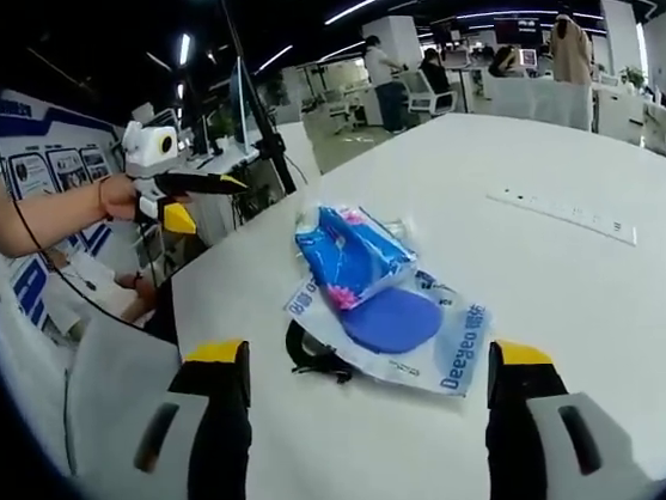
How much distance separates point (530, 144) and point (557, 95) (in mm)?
447

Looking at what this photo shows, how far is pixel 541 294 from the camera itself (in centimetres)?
21.6

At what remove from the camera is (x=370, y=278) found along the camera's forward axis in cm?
26.5

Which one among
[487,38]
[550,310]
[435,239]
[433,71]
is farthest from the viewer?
[487,38]

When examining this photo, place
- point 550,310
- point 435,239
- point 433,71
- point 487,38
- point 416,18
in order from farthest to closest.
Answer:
point 416,18 → point 487,38 → point 433,71 → point 435,239 → point 550,310

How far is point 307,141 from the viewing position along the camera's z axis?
200.8 centimetres

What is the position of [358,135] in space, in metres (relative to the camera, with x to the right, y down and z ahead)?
(0.392, -1.916, 3.921)

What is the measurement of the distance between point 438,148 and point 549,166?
1.045 ft

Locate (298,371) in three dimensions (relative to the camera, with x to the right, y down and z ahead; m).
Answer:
(-0.040, 0.130, 0.248)

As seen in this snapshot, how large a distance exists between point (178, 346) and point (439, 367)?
0.406 metres

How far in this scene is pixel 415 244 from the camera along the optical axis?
363 millimetres

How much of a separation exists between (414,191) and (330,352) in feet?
1.172

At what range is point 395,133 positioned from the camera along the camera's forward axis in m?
3.512

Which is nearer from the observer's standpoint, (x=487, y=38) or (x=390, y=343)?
(x=390, y=343)

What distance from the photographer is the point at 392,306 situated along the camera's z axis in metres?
0.255

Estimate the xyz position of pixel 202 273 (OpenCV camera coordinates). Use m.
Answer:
(-0.291, 0.056, 0.508)

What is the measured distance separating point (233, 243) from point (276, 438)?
449 mm

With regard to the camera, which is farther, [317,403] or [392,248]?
[392,248]

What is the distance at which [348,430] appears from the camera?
0.196m

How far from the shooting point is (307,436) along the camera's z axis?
201mm

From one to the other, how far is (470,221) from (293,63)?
5.863m

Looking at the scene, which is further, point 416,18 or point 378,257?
point 416,18

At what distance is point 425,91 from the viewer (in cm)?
228.4
